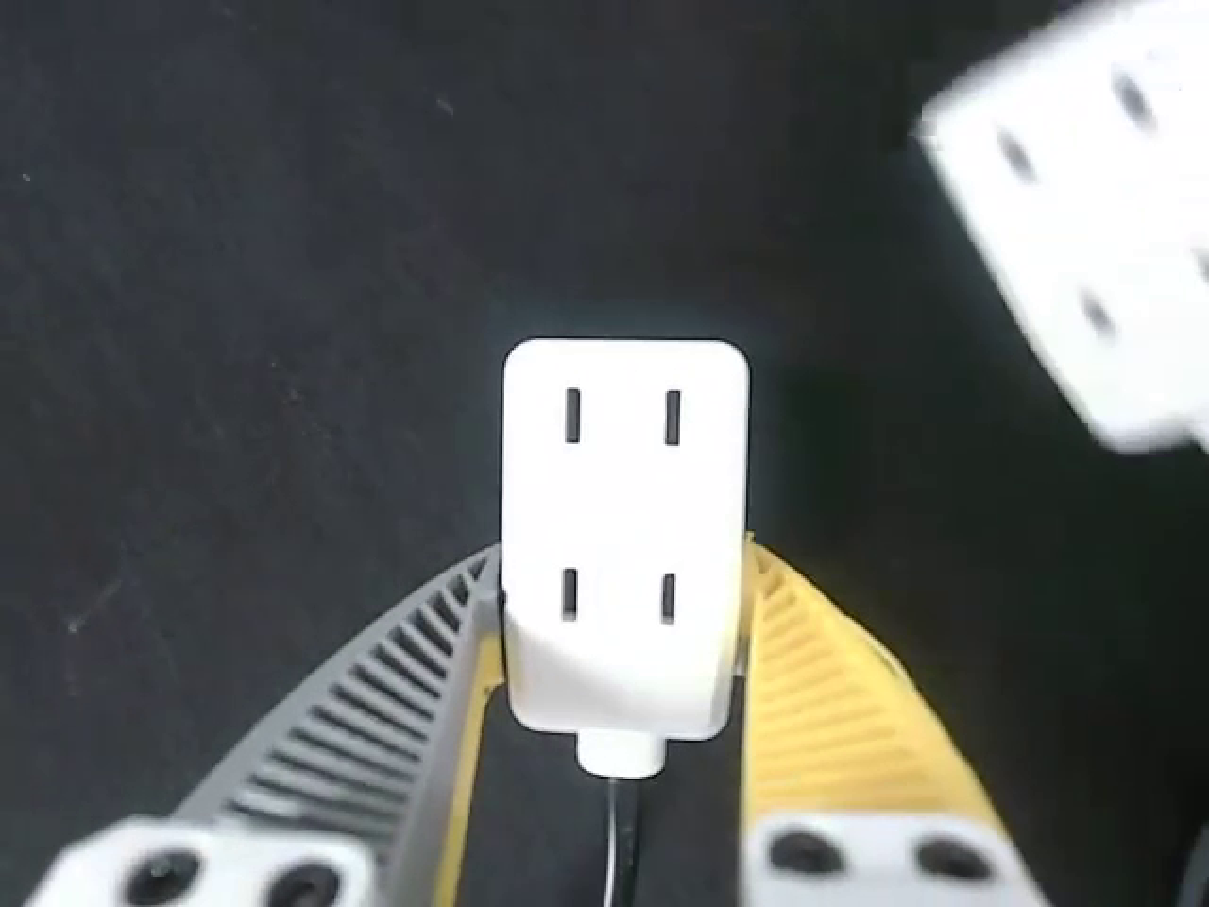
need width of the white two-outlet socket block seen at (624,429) Roughly 3.0 cm.
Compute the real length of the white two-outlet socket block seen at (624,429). Maybe 5.7 cm.
